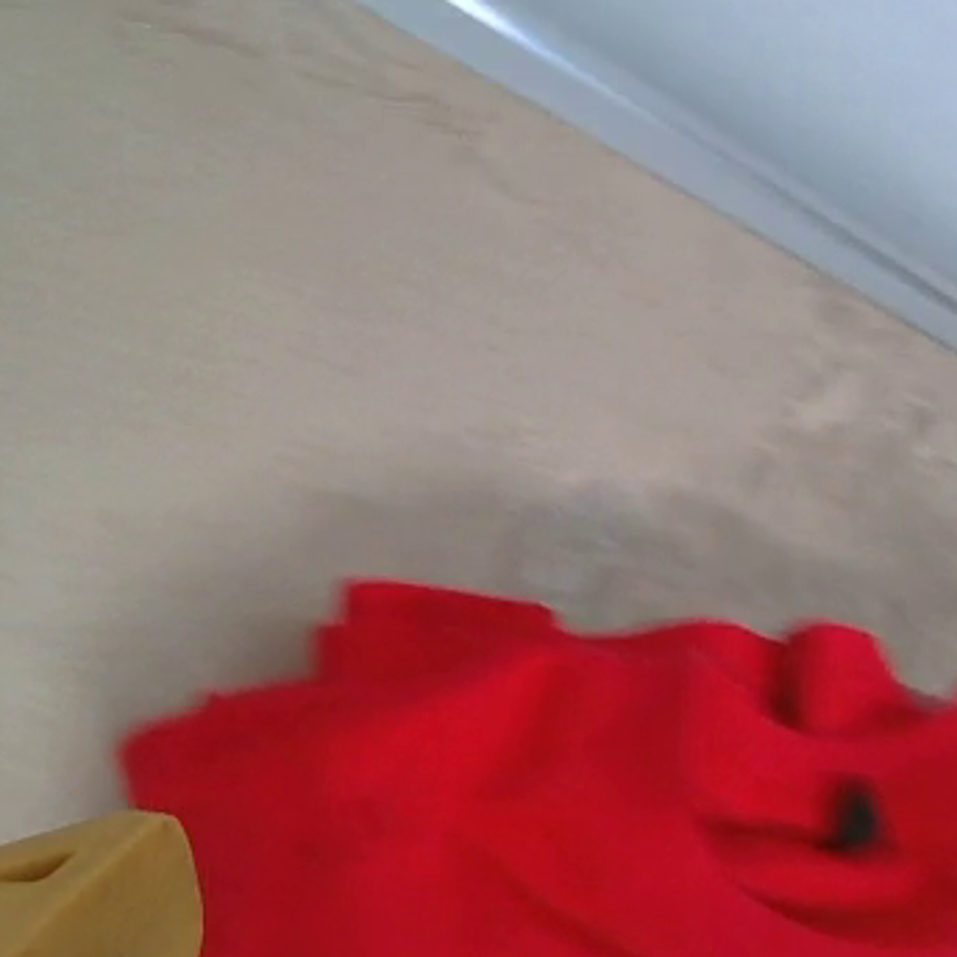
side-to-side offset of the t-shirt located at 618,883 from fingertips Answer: 1 mm to the right
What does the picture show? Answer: It shows a crumpled red cloth on a beige surface, with a yellowish gripper finger at the lower left.
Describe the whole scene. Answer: A crumpled red piece of fabric, which looks like a garment, lies on a beige surface with a small dark spot visible on the fabric. A yellowish gripper finger shows at the bottom left corner. A pale grey-white edge runs diagonally across the top right, and the image is slightly blurry.
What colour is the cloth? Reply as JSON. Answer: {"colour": "red"}
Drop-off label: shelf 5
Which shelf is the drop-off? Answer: Shelf 5
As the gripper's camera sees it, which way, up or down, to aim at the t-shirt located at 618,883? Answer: down
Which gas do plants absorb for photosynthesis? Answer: Carbon dioxide
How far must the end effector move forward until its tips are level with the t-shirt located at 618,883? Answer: 87 mm
